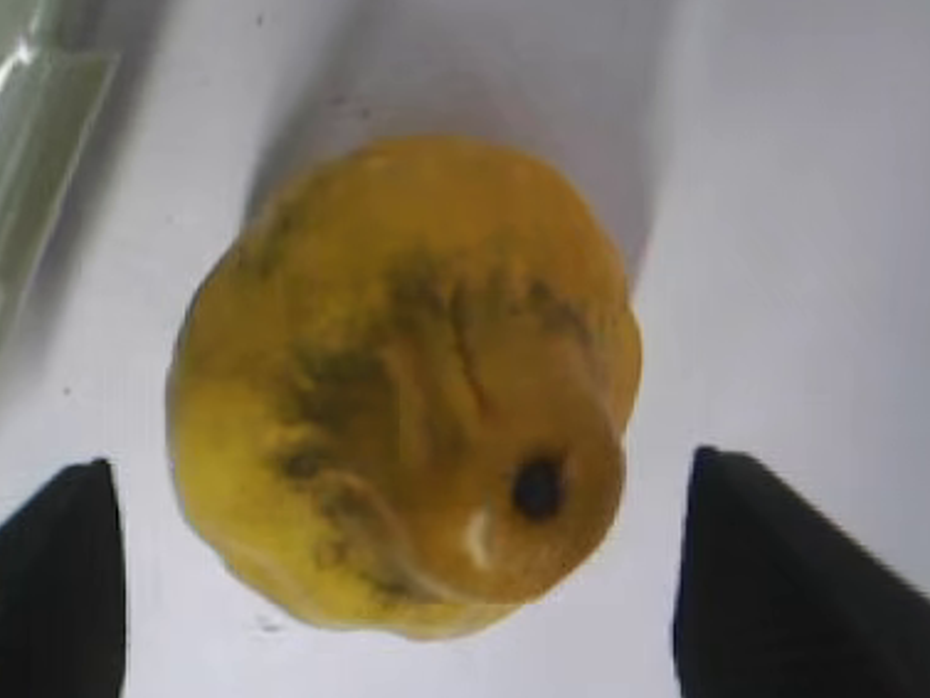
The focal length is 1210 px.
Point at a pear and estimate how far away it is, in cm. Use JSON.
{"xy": [393, 393], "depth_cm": 13.4}
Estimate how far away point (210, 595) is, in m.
0.228
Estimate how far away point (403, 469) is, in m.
0.128
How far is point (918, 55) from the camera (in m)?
0.196
